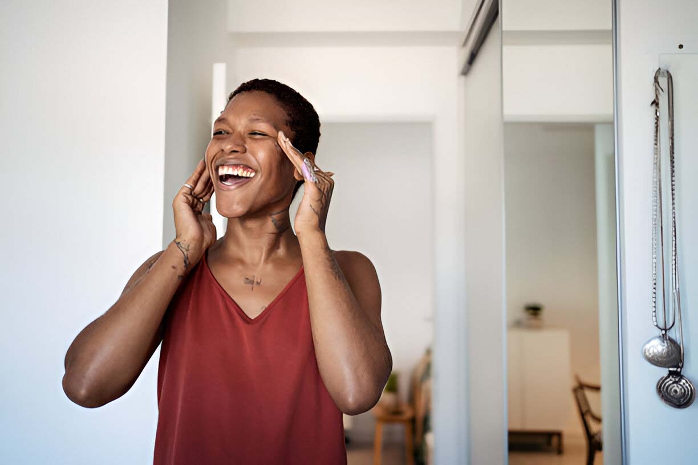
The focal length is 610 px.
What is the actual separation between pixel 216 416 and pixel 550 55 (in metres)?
1.25

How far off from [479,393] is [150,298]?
5.09ft

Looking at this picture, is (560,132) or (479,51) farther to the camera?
(479,51)

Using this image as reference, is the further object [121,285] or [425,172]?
[425,172]

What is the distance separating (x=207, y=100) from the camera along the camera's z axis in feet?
6.88

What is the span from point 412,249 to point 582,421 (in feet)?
12.3

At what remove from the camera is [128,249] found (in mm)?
1740

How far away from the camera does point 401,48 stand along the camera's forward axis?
246 cm

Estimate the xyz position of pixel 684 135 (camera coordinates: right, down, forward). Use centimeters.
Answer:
(83, -24, 151)

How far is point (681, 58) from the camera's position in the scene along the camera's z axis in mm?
1525

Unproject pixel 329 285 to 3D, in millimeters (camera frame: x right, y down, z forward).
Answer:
(-34, 91, 1037)

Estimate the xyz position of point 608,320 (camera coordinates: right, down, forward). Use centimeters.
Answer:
(64, 22, 150)

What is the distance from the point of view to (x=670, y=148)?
4.89ft

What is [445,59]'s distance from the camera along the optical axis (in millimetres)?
2521

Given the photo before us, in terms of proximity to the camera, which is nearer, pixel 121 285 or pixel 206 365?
pixel 206 365

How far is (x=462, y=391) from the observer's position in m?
2.52

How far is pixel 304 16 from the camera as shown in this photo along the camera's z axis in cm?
233

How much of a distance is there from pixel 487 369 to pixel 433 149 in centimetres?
95

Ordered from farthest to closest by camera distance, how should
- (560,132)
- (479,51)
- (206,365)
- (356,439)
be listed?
(356,439)
(479,51)
(560,132)
(206,365)

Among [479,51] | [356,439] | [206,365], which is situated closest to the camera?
[206,365]

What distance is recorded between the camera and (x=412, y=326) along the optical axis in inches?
204

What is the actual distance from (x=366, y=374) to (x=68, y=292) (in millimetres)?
1102

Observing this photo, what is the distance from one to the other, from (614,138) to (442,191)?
3.50 feet
